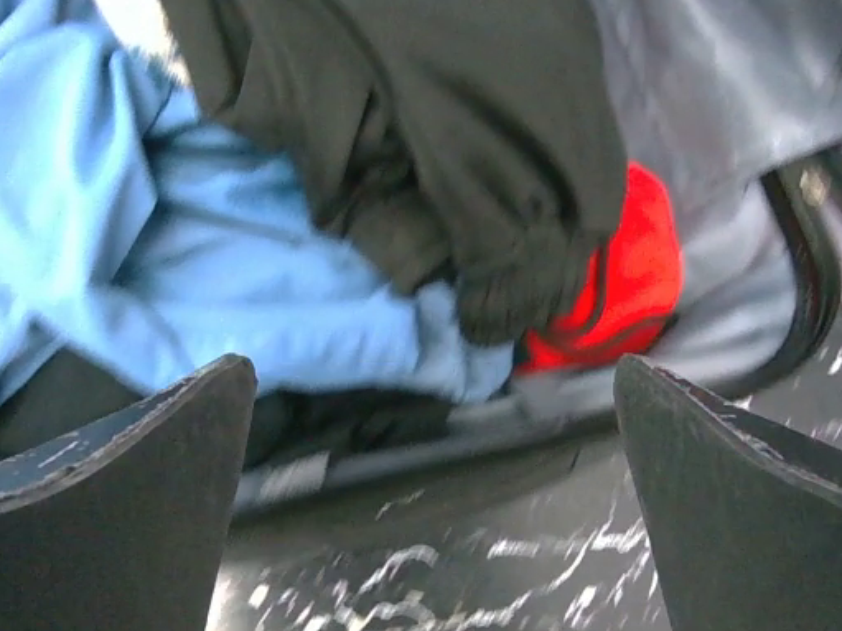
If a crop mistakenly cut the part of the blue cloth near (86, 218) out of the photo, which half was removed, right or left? left
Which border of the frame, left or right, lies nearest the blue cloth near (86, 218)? left
